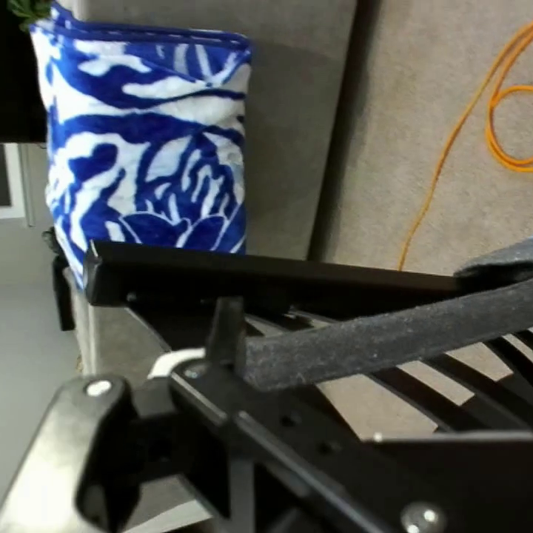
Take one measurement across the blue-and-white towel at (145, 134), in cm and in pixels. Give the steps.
Real span ≈ 43.5 cm
Edges: (46, 144), (243, 125)
Apparent span = sqrt((243 - 46)^2 + (144 - 125)^2) = 198 px
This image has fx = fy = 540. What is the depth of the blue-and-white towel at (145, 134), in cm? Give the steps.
Depth = focal length * real span / apparent span = 540 * 43.5 / 198 = 118.6 cm
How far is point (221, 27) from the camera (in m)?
1.171
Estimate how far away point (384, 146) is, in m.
1.492
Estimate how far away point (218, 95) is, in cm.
113.9
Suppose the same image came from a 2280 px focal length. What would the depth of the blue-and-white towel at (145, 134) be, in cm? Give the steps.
Depth = focal length * real span / apparent span = 2280 * 43.5 / 198 = 500.9 cm
